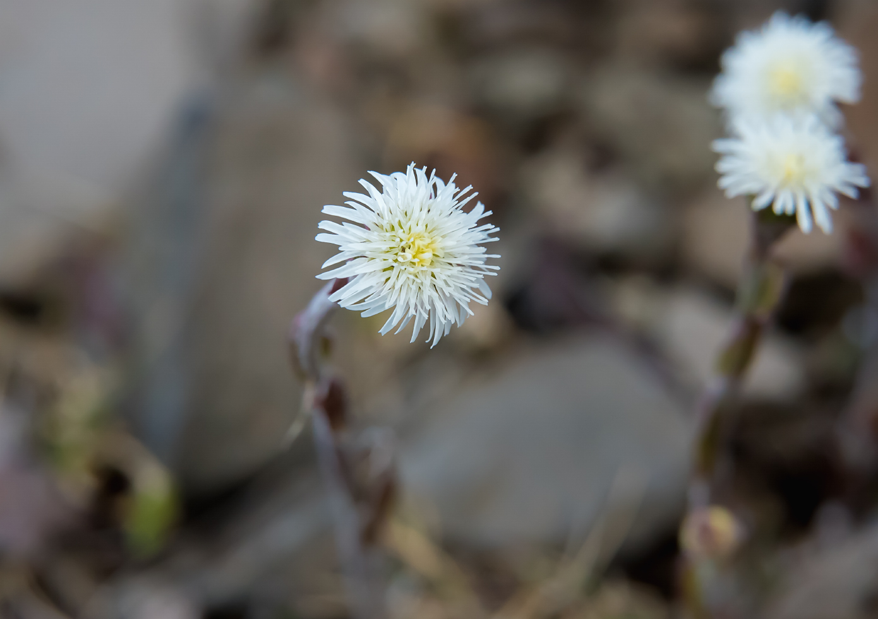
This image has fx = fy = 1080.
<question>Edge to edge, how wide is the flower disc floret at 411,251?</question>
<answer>0.017 m</answer>
